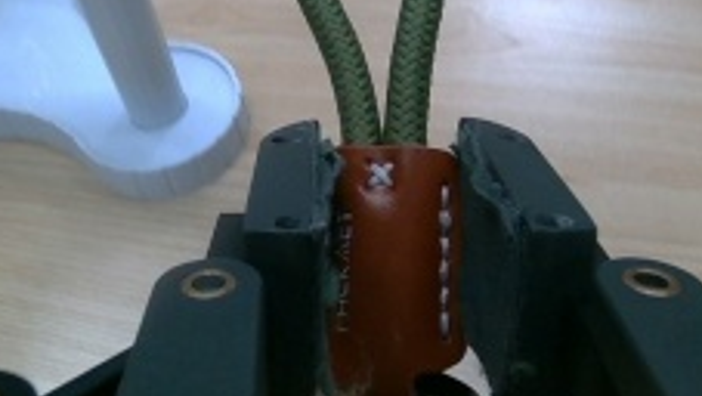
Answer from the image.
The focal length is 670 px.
Q1. I want to know how far the keychain at pixel (394, 267) is from the camera. Use meters.
A1. 0.092

Q2. Depth estimate for pixel (149, 276), please. Use meters.
A2. 0.206

Q3. Determine whether pixel (446, 162) is located at a distance greater than 0.2 m from the camera. Return a boolean.
A3. false

